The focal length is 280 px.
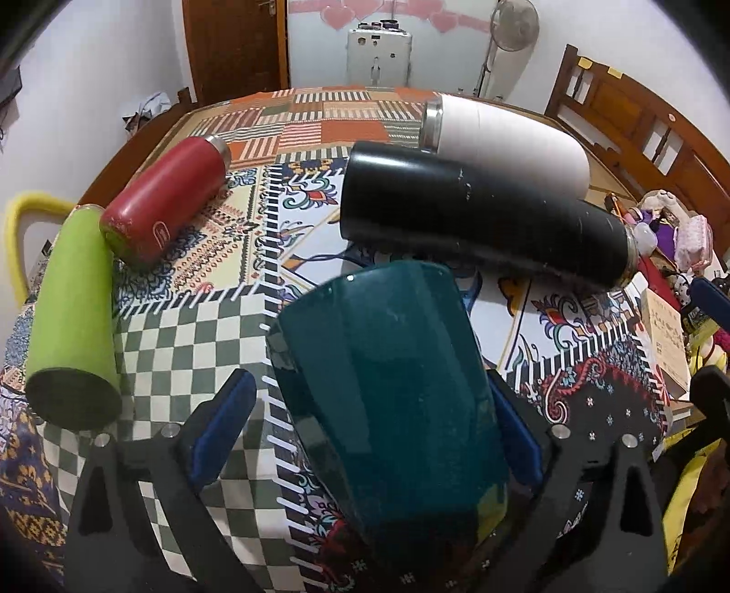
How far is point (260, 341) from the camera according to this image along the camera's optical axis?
14.1 cm

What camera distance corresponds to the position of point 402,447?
0.208 ft

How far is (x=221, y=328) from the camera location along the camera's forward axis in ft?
0.47

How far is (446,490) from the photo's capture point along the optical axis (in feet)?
0.20

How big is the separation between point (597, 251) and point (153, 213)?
0.941ft

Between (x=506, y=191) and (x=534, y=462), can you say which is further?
(x=506, y=191)

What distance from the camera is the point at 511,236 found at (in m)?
0.14

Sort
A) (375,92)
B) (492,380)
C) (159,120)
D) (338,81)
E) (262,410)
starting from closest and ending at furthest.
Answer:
(492,380) → (262,410) → (159,120) → (375,92) → (338,81)

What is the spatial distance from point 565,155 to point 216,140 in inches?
11.05

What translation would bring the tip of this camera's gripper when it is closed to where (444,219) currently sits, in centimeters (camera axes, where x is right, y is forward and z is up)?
(4.0, 0.5, 7.3)

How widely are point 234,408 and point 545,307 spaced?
0.614 ft

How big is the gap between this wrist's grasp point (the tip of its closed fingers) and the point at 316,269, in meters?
0.07

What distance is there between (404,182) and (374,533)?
0.15 meters

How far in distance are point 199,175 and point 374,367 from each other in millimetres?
203

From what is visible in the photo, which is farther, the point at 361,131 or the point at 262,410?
the point at 361,131

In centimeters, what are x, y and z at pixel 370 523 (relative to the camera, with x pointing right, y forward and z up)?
(0.1, 6.3, -6.9)

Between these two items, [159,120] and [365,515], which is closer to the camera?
[365,515]

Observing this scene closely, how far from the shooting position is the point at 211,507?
0.09 meters

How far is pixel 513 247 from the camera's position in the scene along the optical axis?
0.14 meters

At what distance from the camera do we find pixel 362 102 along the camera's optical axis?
83.6 centimetres

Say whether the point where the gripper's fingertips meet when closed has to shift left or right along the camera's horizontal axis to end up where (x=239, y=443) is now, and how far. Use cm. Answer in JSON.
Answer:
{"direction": "left", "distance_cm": 5.9}

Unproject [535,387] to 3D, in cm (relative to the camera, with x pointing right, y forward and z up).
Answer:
(9.4, 12.8, -5.1)

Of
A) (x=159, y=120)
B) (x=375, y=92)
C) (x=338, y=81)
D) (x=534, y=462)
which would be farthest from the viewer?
(x=338, y=81)

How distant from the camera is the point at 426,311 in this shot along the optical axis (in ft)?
0.23

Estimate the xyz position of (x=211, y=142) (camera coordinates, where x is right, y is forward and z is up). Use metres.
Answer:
(-0.129, 0.184, 0.127)

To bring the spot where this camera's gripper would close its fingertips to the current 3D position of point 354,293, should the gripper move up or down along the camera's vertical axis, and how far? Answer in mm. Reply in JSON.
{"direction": "up", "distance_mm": 35}

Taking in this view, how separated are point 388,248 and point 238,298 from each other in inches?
3.79
